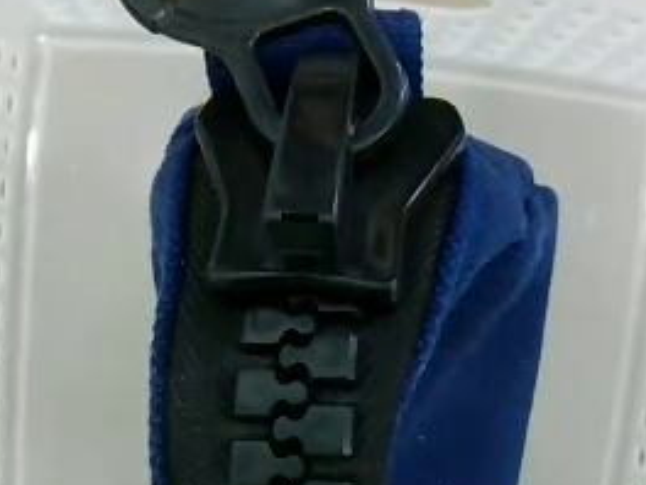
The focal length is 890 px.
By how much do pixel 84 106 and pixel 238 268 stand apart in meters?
0.182

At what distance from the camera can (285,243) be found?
3.47 inches

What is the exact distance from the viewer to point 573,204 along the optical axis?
26.0 centimetres

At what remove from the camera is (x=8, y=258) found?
0.246 metres

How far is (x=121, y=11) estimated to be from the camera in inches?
9.15

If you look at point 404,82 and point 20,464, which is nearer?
point 404,82

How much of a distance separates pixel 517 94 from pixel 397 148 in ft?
0.552

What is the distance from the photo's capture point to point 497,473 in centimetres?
13.6

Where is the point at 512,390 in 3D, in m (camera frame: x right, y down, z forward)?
(0.030, 0.023, 0.136)

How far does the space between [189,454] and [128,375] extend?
6.67 inches

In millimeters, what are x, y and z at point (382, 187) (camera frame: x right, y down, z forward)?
(6, -6, 96)

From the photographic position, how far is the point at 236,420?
0.285 feet

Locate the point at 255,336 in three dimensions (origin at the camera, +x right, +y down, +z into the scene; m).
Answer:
(-0.007, 0.009, 0.087)

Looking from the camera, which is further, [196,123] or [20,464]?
[20,464]

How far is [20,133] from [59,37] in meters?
0.031

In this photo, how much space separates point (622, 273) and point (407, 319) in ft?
0.614

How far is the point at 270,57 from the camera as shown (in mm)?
105

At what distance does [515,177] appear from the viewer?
13.5 centimetres

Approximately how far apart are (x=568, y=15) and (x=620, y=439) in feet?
0.432

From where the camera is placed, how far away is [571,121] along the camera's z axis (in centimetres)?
26.0
